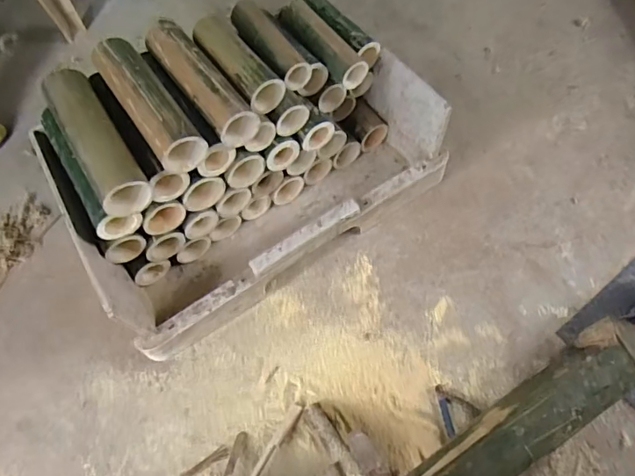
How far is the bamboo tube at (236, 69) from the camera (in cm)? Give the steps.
Endpoints: (203, 17), (277, 106)
Physical size ~ 17.5 cm
Apparent size = sqrt((277 - 203)**2 + (106 - 17)**2) = 116 px
Focal length ~ 500 px
Distance = focal length * physical size / apparent size = 500 * 17.5 / 116 = 75.4 cm
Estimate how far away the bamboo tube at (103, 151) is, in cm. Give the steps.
Endpoints: (58, 70), (135, 213)
Physical size ~ 22.8 cm
Apparent size = sqrt((135 - 58)**2 + (213 - 70)**2) = 162 px
Distance = focal length * physical size / apparent size = 500 * 22.8 / 162 = 70.4 cm
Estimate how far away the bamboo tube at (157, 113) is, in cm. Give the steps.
Endpoints: (99, 42), (195, 169)
Physical size ~ 22.7 cm
Apparent size = sqrt((195 - 99)**2 + (169 - 42)**2) = 159 px
Distance = focal length * physical size / apparent size = 500 * 22.7 / 159 = 71.4 cm
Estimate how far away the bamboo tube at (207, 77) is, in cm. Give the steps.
Endpoints: (151, 25), (250, 140)
Physical size ~ 22.4 cm
Apparent size = sqrt((250 - 151)**2 + (140 - 25)**2) = 152 px
Distance = focal length * physical size / apparent size = 500 * 22.4 / 152 = 73.7 cm
